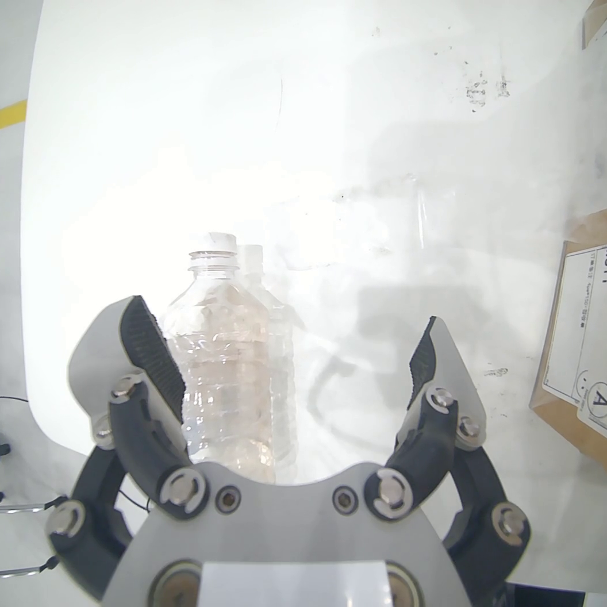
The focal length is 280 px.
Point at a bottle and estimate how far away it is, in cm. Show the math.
Pixel: (252, 253)
Edges: (257, 245), (295, 459)
Apparent size = sqrt((295 - 257)**2 + (459 - 245)**2) = 217 px
Physical size ~ 16.3 cm
Depth = focal length * physical size / apparent size = 280 * 16.3 / 217 = 21.0 cm
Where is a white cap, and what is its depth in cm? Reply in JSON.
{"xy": [214, 241], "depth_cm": 16.4}
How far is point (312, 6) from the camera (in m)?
0.170
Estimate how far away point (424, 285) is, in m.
0.170
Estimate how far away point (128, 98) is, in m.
0.216
